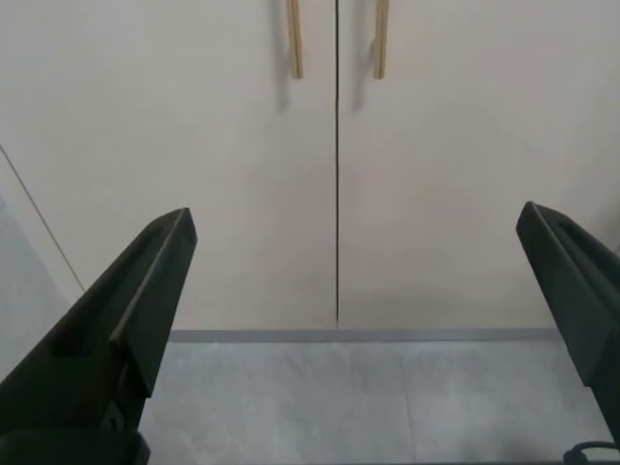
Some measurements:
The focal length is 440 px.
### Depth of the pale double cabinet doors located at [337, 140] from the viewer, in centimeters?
49 cm

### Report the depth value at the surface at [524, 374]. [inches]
29 in

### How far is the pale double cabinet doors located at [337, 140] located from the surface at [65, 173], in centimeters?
33 cm

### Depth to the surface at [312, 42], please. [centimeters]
42 cm

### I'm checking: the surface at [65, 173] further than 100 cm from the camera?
no

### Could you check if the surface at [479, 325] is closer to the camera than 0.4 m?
no

